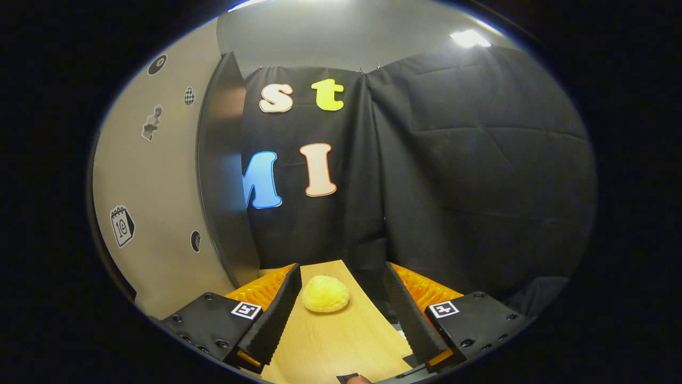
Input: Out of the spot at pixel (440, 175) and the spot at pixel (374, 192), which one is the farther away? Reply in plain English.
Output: I think the spot at pixel (374, 192).
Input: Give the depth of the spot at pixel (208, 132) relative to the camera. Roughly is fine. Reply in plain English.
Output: About 26 cm.
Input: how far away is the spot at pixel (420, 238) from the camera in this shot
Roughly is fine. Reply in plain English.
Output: Approximately 73 cm.
